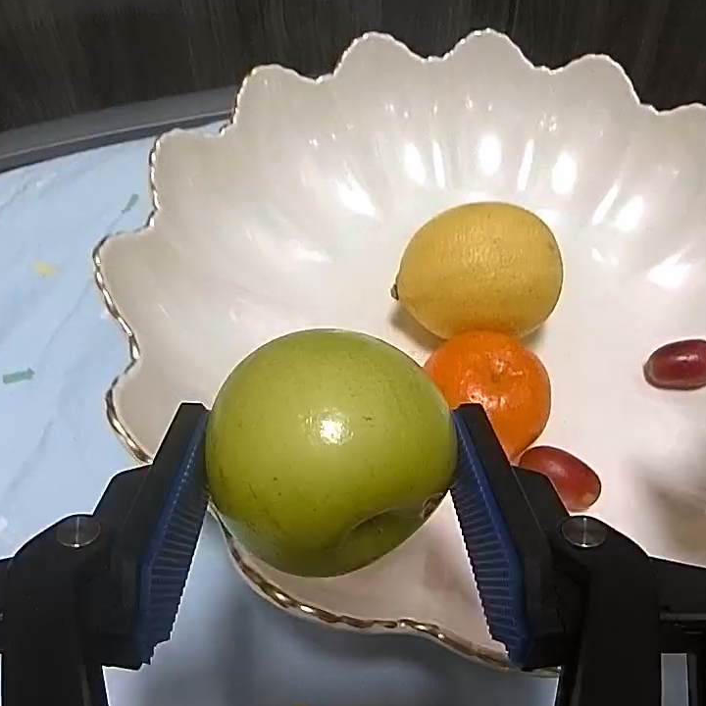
- Width of the green apple at pixel <327, 436> please.
(A) 23.6 centimeters
(B) 13.4 centimeters
(C) 4.3 centimeters
(D) 7.6 centimeters
- (C)
- Depth estimate for the yellow fruit at pixel <485, 264>, please.
(A) 11.2 centimeters
(B) 20.3 centimeters
- (B)
- nearer the camera? the green apple at pixel <327, 436> or the white scalloped bowl at pixel <284, 215>
(A) the green apple
(B) the white scalloped bowl
- (A)
